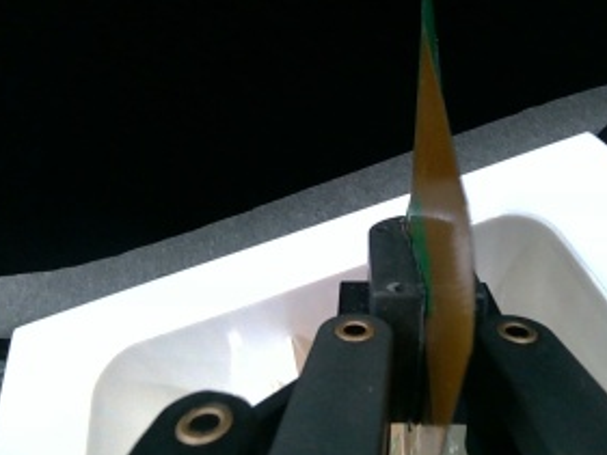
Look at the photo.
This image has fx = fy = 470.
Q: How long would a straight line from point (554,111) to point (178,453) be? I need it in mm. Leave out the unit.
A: 1492
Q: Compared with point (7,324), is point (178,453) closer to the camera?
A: Yes.
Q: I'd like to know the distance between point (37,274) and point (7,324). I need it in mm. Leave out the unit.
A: 160
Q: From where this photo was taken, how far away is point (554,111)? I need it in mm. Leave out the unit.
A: 1292
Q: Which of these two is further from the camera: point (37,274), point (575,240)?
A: point (37,274)
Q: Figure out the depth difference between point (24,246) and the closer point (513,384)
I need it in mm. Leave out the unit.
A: 1111
